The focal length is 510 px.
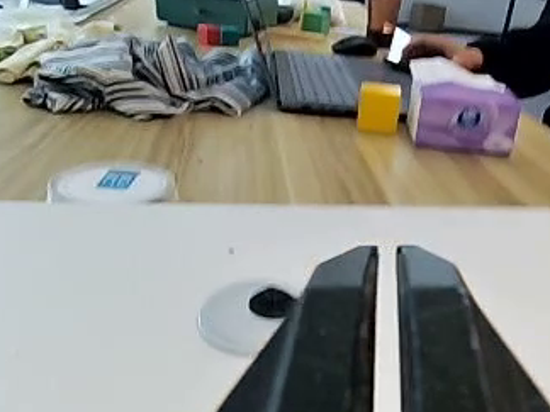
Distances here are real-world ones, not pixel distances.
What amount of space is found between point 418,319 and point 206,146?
46.2 centimetres

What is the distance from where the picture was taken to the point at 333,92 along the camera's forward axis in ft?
2.188

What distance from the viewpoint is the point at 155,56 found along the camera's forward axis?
654 mm

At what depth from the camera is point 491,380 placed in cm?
5.7

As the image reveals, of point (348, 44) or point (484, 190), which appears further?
point (348, 44)

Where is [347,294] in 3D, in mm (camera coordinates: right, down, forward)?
(11, 13, 74)

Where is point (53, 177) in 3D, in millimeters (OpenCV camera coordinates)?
(-155, -20, 408)

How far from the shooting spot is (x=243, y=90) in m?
0.638

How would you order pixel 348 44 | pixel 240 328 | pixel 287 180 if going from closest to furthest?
1. pixel 240 328
2. pixel 287 180
3. pixel 348 44

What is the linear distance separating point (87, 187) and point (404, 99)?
428 mm

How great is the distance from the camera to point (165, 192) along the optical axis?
0.401 metres

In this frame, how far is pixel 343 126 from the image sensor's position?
1.935ft

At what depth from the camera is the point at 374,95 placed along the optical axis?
569mm

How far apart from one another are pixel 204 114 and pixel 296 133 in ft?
0.365

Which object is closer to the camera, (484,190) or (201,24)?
(484,190)

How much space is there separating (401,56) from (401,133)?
336 mm

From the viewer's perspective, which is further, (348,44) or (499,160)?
(348,44)

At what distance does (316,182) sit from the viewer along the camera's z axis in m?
0.453

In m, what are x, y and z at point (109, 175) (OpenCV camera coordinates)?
(-0.121, -0.023, 0.419)

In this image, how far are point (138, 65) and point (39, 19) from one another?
25.2cm

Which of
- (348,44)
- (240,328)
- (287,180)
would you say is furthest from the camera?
(348,44)

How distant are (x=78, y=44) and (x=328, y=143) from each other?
319mm

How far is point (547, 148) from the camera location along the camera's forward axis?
59.2cm
